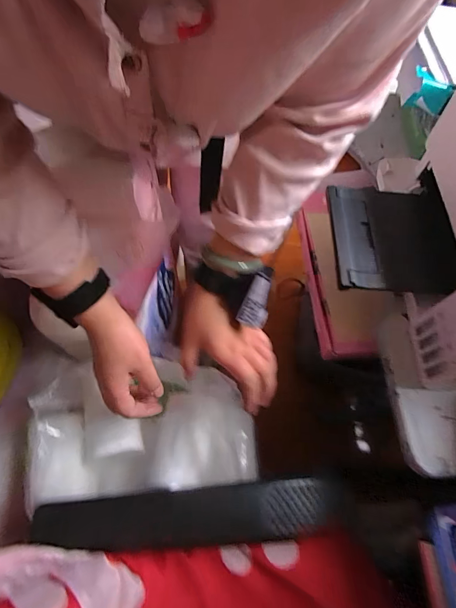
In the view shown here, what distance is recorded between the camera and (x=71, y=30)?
182 mm

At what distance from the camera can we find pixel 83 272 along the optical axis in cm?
34.7

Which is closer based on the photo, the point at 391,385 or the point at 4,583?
the point at 4,583

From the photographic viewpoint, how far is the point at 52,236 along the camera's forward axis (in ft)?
1.054

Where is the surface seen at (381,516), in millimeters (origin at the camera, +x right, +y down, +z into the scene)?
(264, 366, 574)

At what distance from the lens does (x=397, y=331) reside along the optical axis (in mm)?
449

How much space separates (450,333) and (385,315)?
4.26 inches

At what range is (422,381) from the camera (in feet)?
1.341

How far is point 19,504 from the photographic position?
19.52 inches

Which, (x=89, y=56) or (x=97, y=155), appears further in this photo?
(x=97, y=155)

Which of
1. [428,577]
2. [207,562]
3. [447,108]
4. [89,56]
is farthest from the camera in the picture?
[447,108]

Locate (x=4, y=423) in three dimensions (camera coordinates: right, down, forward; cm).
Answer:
(-34.7, 18.5, 51.9)

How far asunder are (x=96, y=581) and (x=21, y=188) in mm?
371

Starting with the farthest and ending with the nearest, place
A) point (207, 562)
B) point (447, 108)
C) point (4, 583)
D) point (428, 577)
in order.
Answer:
point (447, 108) → point (207, 562) → point (428, 577) → point (4, 583)

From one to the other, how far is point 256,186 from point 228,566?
1.464 feet

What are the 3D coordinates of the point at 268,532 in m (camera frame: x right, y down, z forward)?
(0.051, 0.291, 0.424)

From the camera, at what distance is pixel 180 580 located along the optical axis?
384 mm

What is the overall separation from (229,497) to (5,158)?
457 mm

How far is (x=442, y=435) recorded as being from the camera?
390 millimetres

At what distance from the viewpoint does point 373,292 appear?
49.9 cm

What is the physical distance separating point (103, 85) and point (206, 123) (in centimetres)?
7.4

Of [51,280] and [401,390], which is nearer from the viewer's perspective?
[51,280]

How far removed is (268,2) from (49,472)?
53.7 cm
